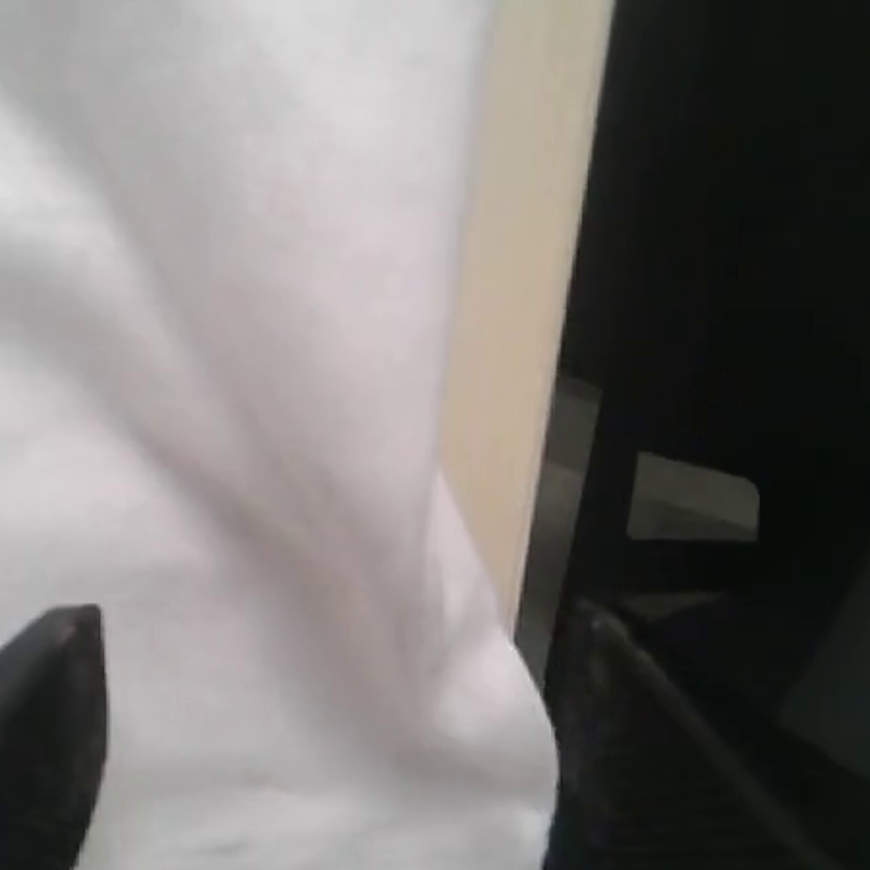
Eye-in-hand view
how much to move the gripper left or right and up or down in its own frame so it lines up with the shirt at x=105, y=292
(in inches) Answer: left: 1.3 inches, up: 1.7 inches
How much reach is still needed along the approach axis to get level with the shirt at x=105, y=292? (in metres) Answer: 0.024 metres
